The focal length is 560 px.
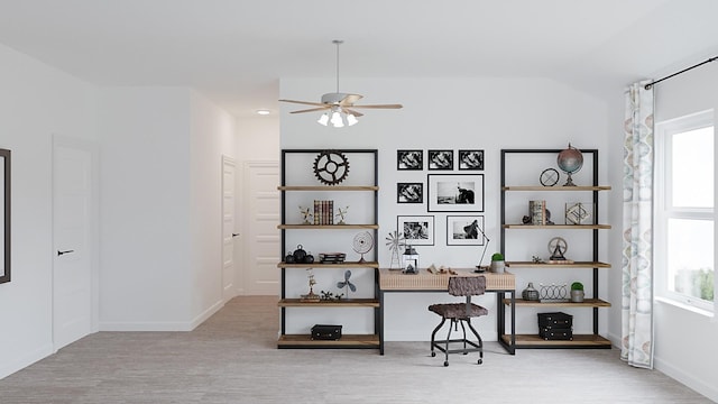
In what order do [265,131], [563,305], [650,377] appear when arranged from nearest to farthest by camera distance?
1. [650,377]
2. [563,305]
3. [265,131]

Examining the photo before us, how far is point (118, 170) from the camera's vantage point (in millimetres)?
6254

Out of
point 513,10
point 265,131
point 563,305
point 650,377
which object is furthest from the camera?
point 265,131

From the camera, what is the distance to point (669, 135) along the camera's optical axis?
484cm

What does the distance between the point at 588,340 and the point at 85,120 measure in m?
5.76

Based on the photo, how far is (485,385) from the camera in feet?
14.6

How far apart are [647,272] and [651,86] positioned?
63.9 inches

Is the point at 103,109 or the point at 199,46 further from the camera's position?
the point at 103,109

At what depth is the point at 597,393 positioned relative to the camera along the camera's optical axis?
4.27m

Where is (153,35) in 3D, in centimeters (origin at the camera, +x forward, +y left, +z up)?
(438, 162, 131)

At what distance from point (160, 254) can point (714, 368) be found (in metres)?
5.35

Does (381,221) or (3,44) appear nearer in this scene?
(3,44)

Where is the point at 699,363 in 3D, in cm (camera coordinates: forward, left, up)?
(429, -263, -124)

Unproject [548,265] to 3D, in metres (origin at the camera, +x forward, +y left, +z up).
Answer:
(5.57, -1.90, -0.64)

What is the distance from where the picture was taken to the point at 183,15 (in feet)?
12.8

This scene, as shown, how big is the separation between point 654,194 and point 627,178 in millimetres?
275

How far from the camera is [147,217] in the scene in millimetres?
6262

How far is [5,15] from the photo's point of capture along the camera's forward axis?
3.91m

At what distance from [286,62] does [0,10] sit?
89.2 inches

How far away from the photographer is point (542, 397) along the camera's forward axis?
164 inches

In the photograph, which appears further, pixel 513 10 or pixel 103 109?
pixel 103 109

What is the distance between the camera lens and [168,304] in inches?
246

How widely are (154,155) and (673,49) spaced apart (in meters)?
5.17
